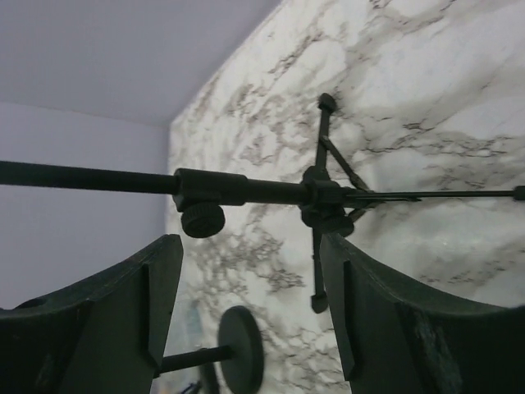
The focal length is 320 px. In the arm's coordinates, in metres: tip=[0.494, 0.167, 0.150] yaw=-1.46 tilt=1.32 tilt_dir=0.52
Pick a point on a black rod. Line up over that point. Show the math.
Black rod: pixel (17, 174)
Going straight down, the gripper lands at: (420, 248)
Error right in the picture ≈ -0.033 m
Error up in the picture ≈ 0.026 m
Picture right, in the arm's axes = (cos(yaw), sin(yaw)) = (cos(-1.46), sin(-1.46)) = (0.111, -0.994)
Picture up, in the arm's axes = (-sin(yaw), cos(yaw)) = (0.994, 0.111)
Move = error right · picture right + error up · picture up = -0.033 · (0.111, -0.994) + 0.026 · (0.994, 0.111) = (0.022, 0.036) m
Goal = tip + move = (0.494, 0.167) + (0.022, 0.036) = (0.516, 0.203) m
Length of the move = √(0.022² + 0.036²) = 0.042 m
Lined up already (within 0.02 m)? 0.042 ≥ 0.02, so no
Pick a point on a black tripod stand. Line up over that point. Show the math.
Black tripod stand: pixel (199, 192)
Going straight down, the gripper lands at: (420, 248)
Error right in the picture ≈ -0.022 m
Error up in the picture ≈ 0.026 m
Picture right, in the arm's axes = (cos(yaw), sin(yaw)) = (cos(-1.46), sin(-1.46)) = (0.111, -0.994)
Picture up, in the arm's axes = (-sin(yaw), cos(yaw)) = (0.994, 0.111)
Move = error right · picture right + error up · picture up = -0.022 · (0.111, -0.994) + 0.026 · (0.994, 0.111) = (0.023, 0.025) m
Goal = tip + move = (0.494, 0.167) + (0.023, 0.025) = (0.517, 0.192) m
Length of the move = √(0.023² + 0.025²) = 0.034 m
Lined up already (within 0.02 m)? 0.034 ≥ 0.02, so no
